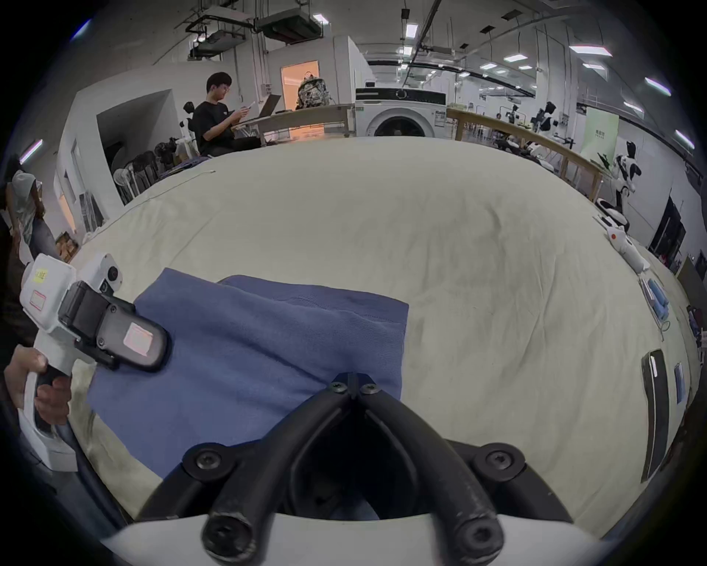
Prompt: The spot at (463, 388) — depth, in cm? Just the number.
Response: 11.3

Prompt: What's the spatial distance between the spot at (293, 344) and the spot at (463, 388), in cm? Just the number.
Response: 13.9

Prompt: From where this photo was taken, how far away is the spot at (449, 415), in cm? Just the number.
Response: 10.8

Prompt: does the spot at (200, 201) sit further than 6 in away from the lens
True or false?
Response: true

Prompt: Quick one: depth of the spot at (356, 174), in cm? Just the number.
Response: 35.2

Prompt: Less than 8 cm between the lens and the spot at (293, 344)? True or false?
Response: false

